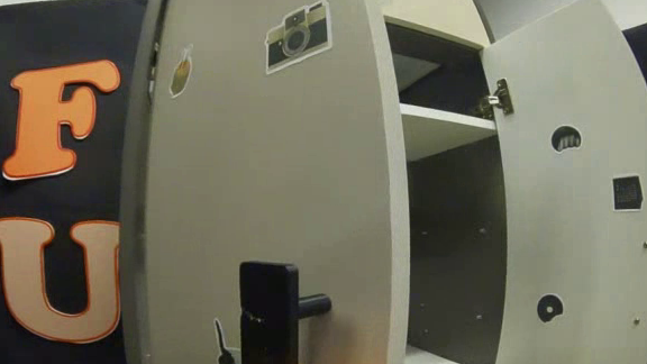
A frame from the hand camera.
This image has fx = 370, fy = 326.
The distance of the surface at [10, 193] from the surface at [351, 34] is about 44cm.
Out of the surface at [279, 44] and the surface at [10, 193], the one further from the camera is the surface at [10, 193].
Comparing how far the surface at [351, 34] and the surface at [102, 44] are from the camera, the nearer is the surface at [351, 34].
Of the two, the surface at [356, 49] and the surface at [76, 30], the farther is the surface at [76, 30].
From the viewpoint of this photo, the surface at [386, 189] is 10cm away.
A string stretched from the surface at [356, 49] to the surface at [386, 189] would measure 5cm.
